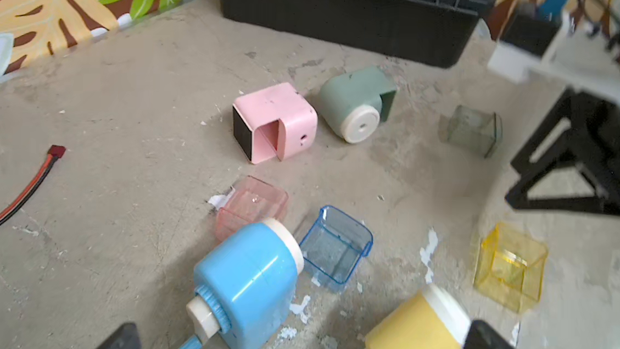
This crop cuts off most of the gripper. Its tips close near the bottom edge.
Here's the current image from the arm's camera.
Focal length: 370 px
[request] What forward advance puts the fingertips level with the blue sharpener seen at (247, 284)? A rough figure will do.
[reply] 11 cm
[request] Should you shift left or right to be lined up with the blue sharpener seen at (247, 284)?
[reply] Left
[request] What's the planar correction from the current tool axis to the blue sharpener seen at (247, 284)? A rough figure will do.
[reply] Left by 4 cm, then down by 10 cm
